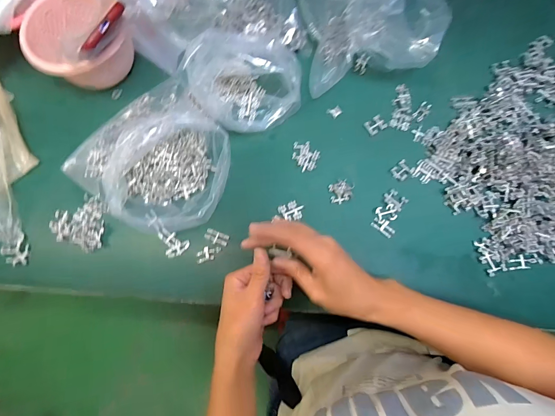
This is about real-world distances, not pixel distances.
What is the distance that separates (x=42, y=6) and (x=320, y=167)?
44.8 centimetres

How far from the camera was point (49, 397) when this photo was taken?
1.044 meters

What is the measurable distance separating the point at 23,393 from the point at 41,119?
3.709 feet

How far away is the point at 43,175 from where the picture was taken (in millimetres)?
419

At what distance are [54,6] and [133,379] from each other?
3.756 ft

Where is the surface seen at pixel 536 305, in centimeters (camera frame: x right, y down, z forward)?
(31.7, 11.8, 41.0)

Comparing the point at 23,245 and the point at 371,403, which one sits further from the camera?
the point at 23,245

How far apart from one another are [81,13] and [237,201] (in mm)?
384

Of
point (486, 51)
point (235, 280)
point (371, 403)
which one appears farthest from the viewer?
point (486, 51)

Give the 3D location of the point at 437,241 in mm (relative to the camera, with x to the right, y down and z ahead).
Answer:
(204, 42, 416)

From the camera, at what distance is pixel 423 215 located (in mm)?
420

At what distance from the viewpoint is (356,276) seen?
0.298 m

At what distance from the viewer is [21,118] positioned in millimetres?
438

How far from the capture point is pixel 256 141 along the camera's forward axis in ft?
1.419

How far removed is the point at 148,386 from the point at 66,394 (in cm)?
29.5

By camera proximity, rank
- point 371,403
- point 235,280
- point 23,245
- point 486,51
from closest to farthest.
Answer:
point 371,403 < point 235,280 < point 23,245 < point 486,51

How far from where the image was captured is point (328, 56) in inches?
18.08

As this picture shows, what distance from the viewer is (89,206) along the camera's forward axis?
0.413m

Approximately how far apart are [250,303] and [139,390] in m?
1.050

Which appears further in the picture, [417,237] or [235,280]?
[417,237]

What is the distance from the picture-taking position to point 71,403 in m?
1.044

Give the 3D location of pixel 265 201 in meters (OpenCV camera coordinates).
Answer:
(-0.019, -0.010, 0.425)

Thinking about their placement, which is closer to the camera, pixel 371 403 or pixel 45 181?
pixel 371 403
